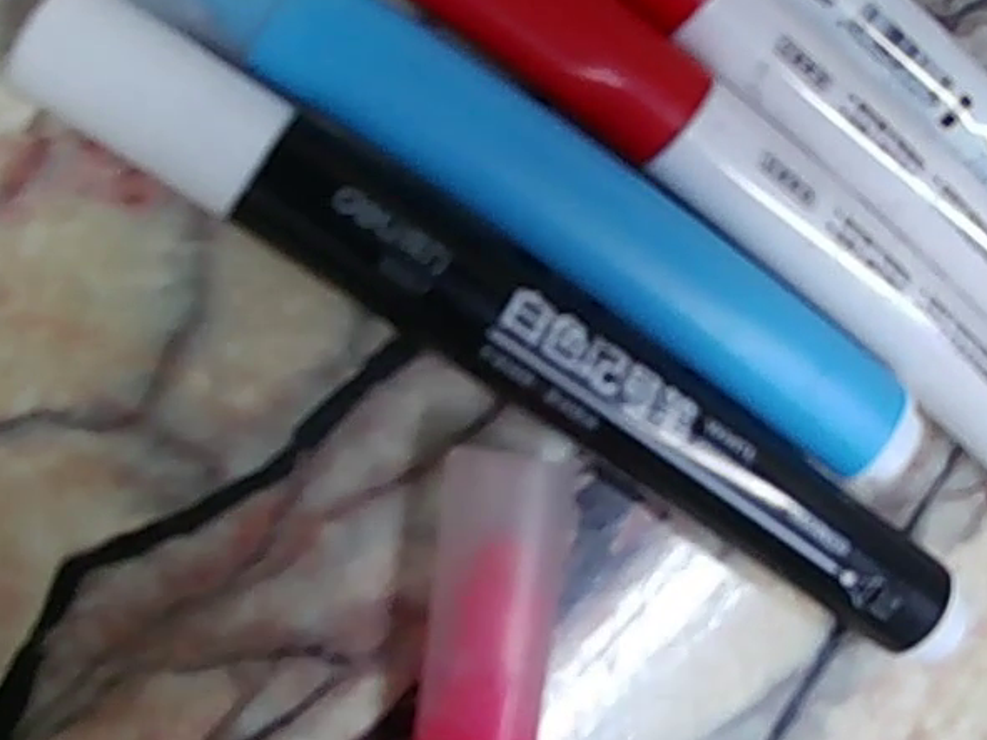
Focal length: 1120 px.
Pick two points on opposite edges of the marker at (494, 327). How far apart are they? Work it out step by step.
Actual span ≈ 1.5 cm
Edges: (467, 370), (538, 261)
Apparent span = √((538 - 467)² + (370 - 261)²) = 130 px
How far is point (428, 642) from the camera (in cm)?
13.1
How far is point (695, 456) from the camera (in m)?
0.132
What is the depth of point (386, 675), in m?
0.135
